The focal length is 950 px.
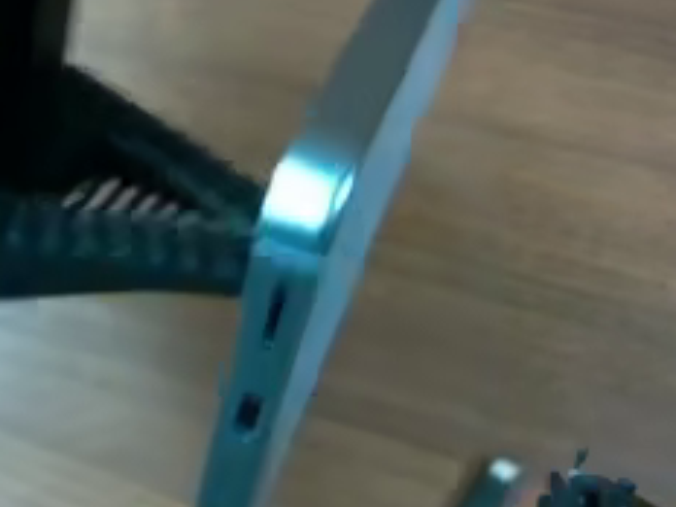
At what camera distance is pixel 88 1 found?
0.423 meters

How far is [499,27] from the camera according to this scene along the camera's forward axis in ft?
1.401

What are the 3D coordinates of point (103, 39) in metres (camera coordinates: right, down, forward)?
(-0.107, -0.098, 0.419)

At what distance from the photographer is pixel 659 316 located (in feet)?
1.329

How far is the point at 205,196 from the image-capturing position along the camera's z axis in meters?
0.203

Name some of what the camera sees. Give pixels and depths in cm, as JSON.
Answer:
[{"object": "phone", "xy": [348, 205], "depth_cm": 9.9}]

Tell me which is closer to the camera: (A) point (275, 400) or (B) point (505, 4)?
(A) point (275, 400)

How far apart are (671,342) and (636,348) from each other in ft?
0.043

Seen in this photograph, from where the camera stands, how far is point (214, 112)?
41.4 centimetres

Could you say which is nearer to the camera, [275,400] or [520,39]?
[275,400]

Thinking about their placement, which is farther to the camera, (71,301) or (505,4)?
(505,4)

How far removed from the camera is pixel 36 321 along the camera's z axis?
0.393 m

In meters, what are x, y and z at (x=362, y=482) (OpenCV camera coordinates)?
(0.007, 0.088, 0.388)

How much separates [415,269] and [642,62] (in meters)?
0.130

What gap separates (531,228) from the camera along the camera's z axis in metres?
0.410

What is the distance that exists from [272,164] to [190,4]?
0.086m

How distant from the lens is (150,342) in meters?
0.394
